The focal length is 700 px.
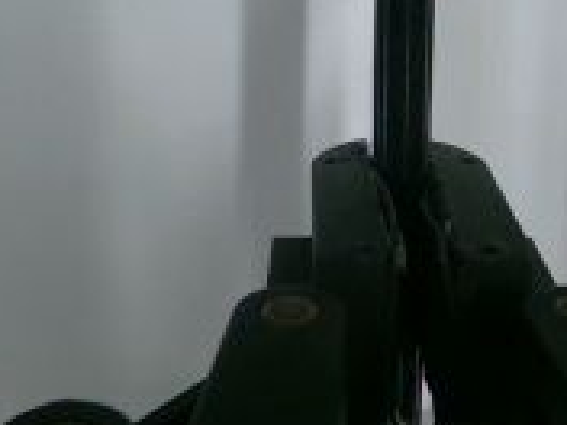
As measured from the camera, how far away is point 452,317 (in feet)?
0.26

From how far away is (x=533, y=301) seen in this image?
2.96 inches

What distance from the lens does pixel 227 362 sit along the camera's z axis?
6.8 cm

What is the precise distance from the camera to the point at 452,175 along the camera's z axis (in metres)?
0.10

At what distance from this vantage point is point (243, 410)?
62 millimetres

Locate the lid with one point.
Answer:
[104,101]

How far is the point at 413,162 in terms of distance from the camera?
0.324 feet

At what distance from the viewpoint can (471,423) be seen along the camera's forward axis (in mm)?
83
